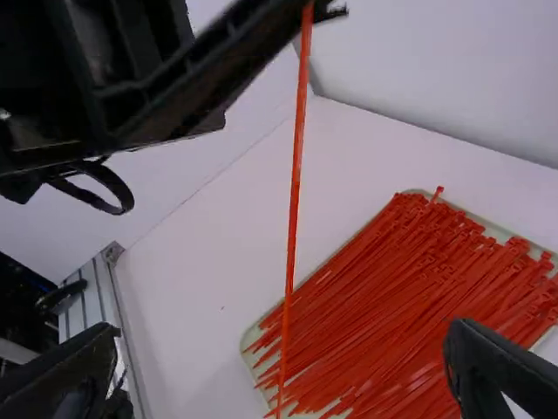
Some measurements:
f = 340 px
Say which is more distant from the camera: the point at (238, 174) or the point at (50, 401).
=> The point at (238, 174)
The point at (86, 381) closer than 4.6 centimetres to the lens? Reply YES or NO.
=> NO
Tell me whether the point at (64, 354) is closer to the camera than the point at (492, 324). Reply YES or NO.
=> YES
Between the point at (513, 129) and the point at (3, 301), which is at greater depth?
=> The point at (3, 301)
